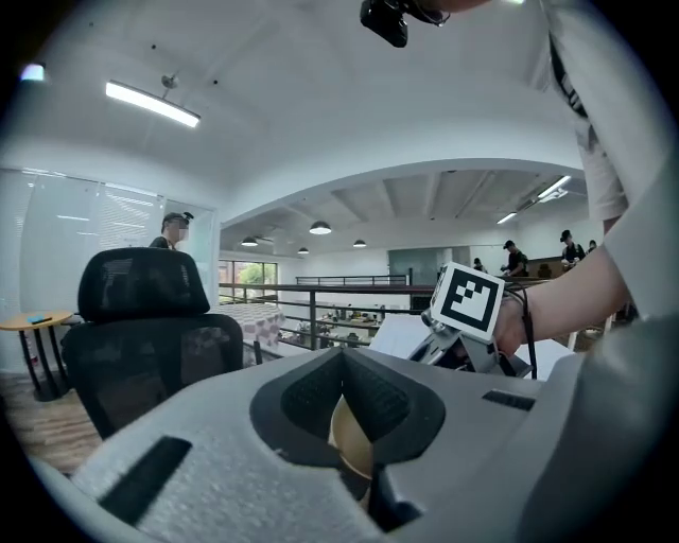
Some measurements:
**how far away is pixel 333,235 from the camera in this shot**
7.81 m

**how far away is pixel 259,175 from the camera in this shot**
2.32 m

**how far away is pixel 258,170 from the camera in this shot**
2.35 m

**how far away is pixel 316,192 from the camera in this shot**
1.94 m

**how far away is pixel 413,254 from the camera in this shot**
7.02 m

